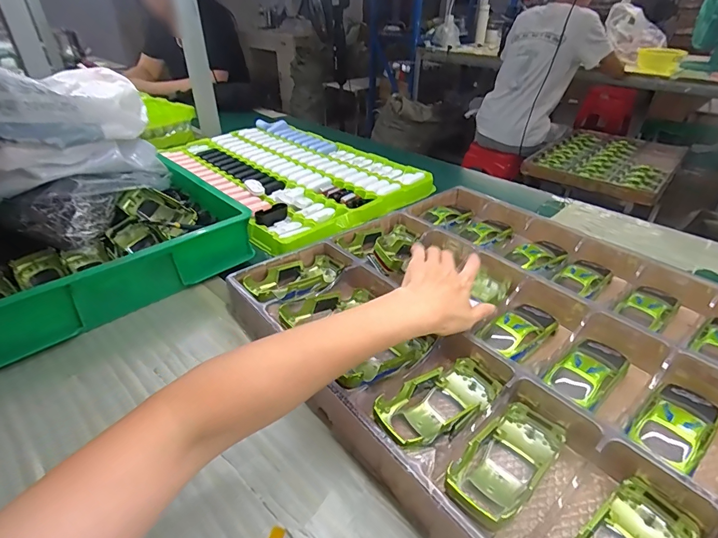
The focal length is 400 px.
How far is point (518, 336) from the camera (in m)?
0.446
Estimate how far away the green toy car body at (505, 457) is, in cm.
33.4
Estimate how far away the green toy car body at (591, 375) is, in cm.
40.9
